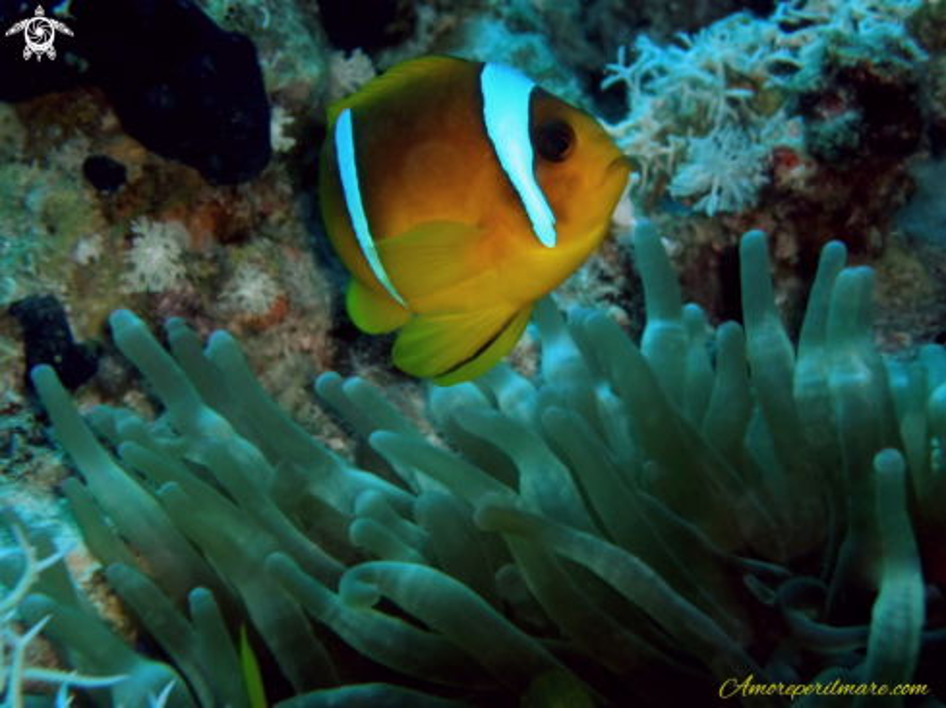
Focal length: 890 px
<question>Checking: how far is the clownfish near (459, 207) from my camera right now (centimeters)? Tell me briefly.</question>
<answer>Somewhere near 15.6 centimetres.</answer>
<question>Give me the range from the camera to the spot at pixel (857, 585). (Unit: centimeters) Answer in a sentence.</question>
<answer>The camera is 14.9 centimetres from the spot at pixel (857, 585).</answer>
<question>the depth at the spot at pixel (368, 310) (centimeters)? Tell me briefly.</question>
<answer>Looks like 18.3 centimetres.</answer>
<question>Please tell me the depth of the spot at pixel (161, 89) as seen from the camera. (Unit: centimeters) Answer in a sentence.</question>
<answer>Its depth is about 19.2 centimetres.</answer>
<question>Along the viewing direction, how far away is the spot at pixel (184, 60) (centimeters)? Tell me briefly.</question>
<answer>About 19.0 centimetres.</answer>
